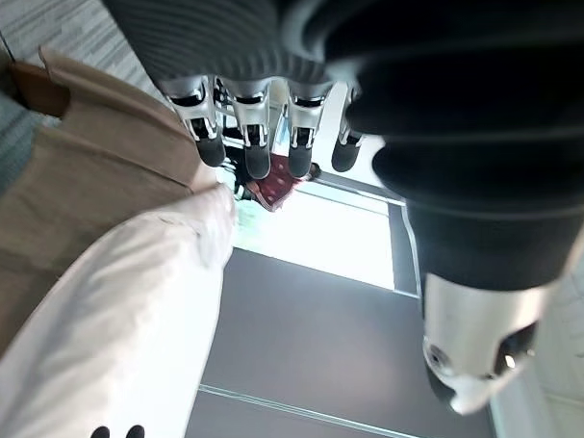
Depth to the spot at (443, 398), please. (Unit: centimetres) 9.1
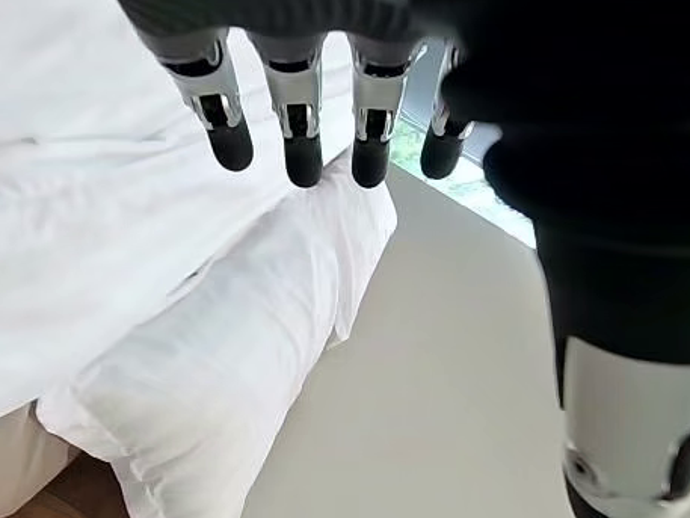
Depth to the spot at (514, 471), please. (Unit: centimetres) 91.2
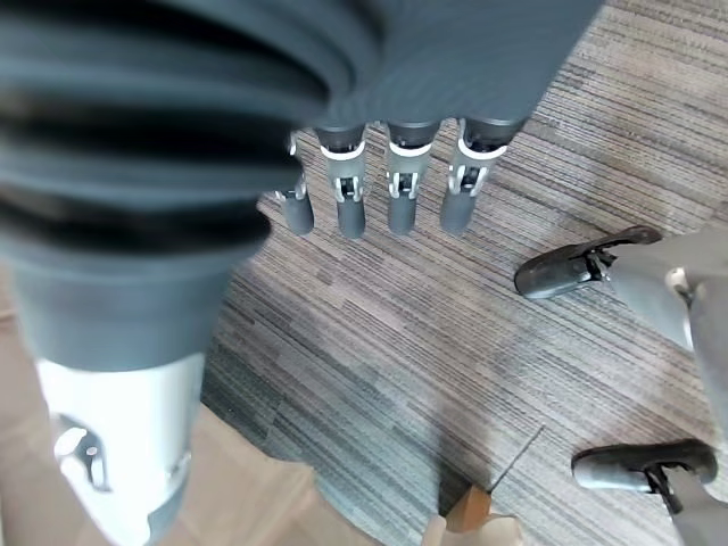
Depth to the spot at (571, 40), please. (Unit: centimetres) 7.3
